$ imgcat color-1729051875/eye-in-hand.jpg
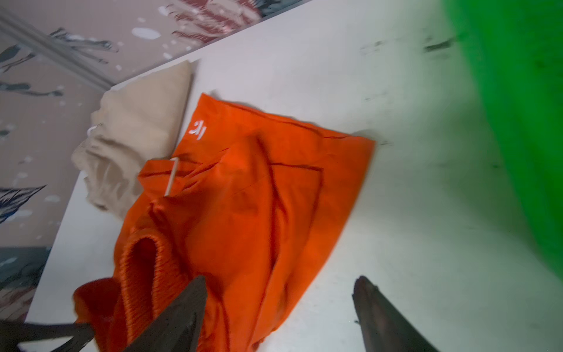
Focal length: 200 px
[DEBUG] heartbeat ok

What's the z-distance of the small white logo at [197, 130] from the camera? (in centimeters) 35.1
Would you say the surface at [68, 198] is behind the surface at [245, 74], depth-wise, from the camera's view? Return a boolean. true
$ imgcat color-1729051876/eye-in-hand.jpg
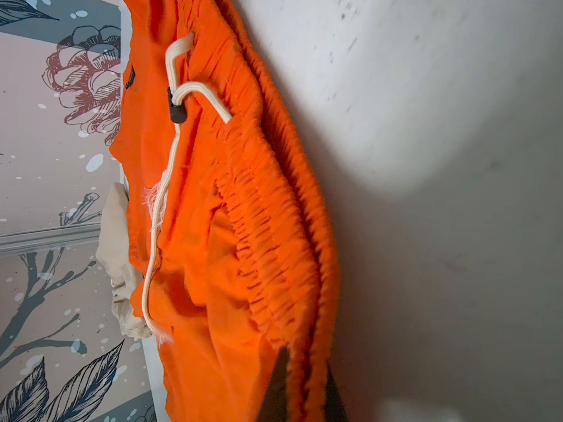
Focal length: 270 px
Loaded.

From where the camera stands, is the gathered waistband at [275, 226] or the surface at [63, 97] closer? gathered waistband at [275, 226]
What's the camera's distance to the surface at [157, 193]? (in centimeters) 26.8
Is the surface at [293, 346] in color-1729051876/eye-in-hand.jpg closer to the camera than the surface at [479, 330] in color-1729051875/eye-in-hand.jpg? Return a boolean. true
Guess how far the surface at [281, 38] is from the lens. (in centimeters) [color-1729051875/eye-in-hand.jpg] 32.3
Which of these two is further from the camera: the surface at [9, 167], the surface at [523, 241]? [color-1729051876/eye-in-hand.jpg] surface at [9, 167]
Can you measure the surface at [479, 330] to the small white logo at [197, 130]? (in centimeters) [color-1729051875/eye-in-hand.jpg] 40.1
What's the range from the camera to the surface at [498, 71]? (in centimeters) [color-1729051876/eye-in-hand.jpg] 5.6
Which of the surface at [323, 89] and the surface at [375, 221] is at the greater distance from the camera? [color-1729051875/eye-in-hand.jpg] surface at [323, 89]
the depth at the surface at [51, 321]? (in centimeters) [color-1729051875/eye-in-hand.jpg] 38.9
